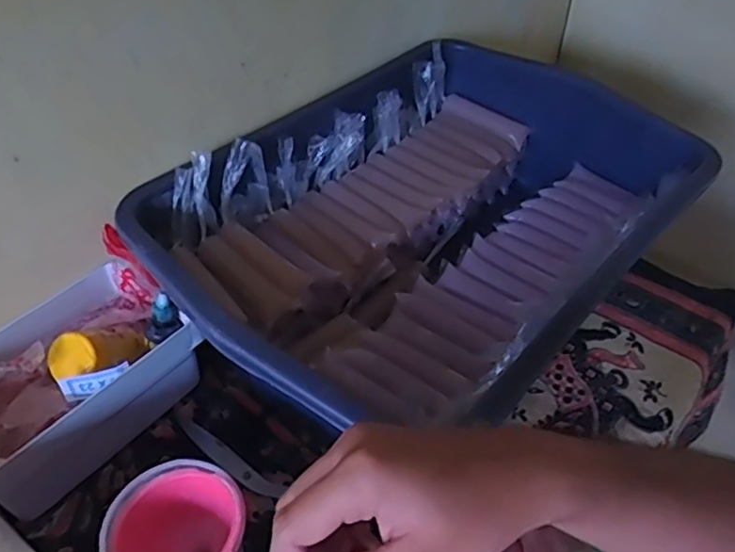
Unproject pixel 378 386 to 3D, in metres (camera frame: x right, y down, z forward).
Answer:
(0.009, 0.087, 0.480)

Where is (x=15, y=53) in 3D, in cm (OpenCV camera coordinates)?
(-24.6, -15.5, 43.7)

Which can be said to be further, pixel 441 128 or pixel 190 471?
pixel 441 128

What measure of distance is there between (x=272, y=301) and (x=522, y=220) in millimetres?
281

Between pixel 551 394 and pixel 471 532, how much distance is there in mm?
334

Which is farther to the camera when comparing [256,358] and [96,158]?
[96,158]

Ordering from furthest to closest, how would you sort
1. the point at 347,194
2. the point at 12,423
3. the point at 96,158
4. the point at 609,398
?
the point at 347,194 → the point at 609,398 → the point at 96,158 → the point at 12,423

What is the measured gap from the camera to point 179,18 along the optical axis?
21.07 inches

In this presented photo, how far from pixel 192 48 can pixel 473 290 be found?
1.091 ft

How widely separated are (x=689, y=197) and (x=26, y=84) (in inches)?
23.25

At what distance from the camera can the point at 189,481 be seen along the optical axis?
0.412 m

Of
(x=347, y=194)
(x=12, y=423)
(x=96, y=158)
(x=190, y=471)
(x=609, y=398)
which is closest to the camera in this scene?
(x=190, y=471)

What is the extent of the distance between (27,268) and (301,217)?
0.250 metres

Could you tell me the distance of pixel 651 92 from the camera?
3.565 ft

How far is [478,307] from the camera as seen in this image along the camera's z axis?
552 mm

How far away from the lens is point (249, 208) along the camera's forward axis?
1.974 ft

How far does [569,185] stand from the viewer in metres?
0.683

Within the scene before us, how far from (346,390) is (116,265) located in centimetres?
24.0

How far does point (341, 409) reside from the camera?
390mm

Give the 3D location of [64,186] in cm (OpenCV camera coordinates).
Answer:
(-23.8, -7.0, 48.8)

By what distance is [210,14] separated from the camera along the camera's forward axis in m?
0.547

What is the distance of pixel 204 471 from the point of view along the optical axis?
16.06 inches
